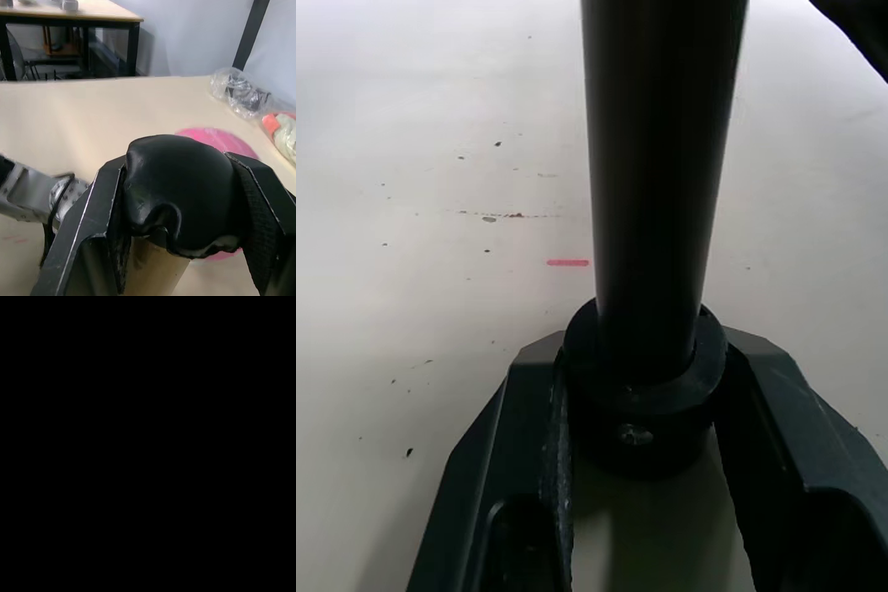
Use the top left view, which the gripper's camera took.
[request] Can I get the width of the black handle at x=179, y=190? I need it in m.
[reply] 0.037 m
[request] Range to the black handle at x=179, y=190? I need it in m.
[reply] 0.066 m
